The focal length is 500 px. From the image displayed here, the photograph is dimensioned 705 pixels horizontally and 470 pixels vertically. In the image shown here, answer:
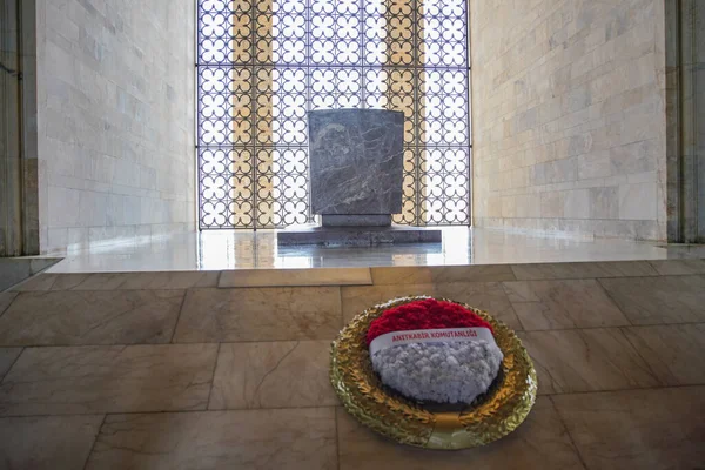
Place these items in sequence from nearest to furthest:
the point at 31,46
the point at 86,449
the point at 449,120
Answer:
1. the point at 86,449
2. the point at 31,46
3. the point at 449,120

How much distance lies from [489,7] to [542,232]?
4769mm

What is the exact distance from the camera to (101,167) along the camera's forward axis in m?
6.06

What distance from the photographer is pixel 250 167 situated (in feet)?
33.2

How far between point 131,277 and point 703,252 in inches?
180

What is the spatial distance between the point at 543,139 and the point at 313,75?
189 inches

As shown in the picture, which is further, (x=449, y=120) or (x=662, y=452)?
(x=449, y=120)

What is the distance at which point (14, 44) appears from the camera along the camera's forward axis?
4.16 meters

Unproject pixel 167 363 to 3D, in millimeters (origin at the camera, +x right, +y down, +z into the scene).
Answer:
(-907, 630, 2436)

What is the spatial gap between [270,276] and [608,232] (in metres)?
4.92

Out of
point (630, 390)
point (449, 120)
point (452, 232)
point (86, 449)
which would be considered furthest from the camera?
point (449, 120)

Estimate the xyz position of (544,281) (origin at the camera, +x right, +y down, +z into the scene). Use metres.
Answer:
(1.21, 0.29, 3.13)

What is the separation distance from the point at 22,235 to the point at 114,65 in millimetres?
3226

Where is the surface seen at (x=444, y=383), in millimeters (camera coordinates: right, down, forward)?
(379, 611, 2043)

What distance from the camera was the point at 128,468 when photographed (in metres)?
1.92

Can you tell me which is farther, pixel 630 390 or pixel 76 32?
pixel 76 32

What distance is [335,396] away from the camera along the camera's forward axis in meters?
2.26

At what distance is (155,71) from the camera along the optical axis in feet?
26.5

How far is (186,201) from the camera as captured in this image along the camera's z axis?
9547 millimetres

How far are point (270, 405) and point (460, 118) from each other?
9.36 m

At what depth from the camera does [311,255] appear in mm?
4504

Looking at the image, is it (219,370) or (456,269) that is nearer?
(219,370)

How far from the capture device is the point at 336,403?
223cm
